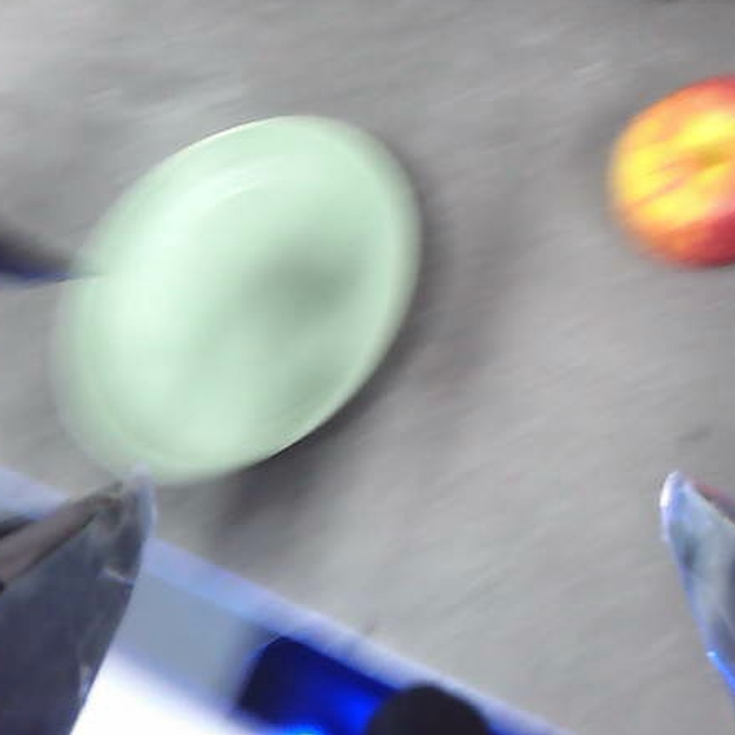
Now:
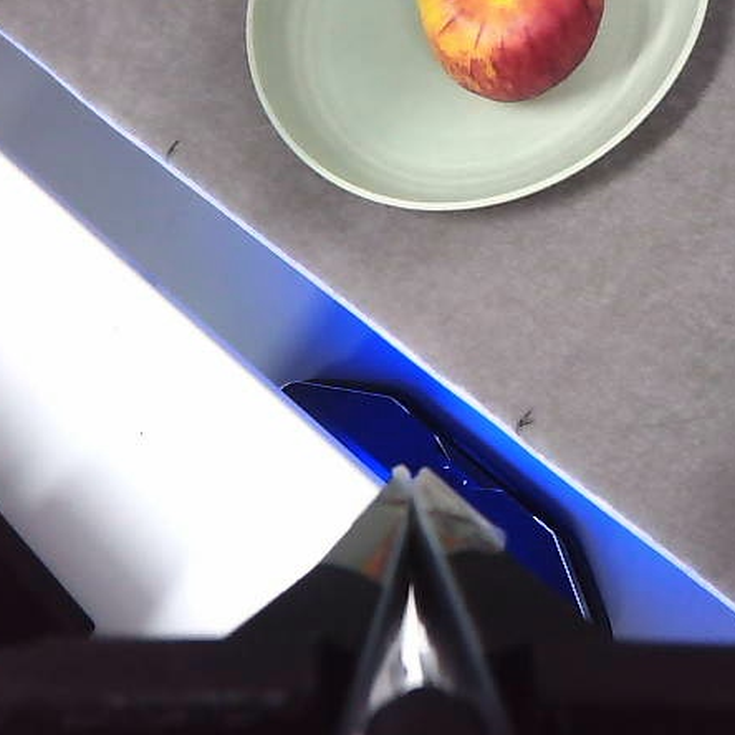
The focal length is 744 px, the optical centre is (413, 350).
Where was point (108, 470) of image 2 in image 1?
out of view
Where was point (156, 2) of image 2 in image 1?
[0, 364]
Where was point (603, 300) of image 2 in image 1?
[403, 499]
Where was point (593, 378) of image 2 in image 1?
[413, 571]
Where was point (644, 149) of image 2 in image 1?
[401, 364]
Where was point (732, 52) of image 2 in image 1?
[444, 270]
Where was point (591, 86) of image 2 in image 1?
[348, 327]
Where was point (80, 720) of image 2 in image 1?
on the gripper
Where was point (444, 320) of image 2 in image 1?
[280, 560]
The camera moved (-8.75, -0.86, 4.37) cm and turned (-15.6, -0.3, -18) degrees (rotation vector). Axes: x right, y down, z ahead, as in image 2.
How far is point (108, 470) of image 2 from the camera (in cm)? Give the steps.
In image 1: out of view, so can't triangulate
Depth by eye ≈ 35.6 cm
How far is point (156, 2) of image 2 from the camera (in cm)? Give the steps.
In image 1: (0, 364)
Lens distortion: small
Without the rotation = (0, 364) rotated by (15.6, 0.3, 18) degrees = (31, 23)
Shift in x = 31 − 156 = -125 px
Pixels from centre = 31 − 413 = -382 px
Depth = (focal length × move right − pixels from centre × move ahead) ÷ shift = (744 × (-8.75) − (-382) × 4.37) ÷ (-125) = (-6510 − (-1669.34)) ÷ (-125) = -4840.66 ÷ (-125) = 38.7 cm
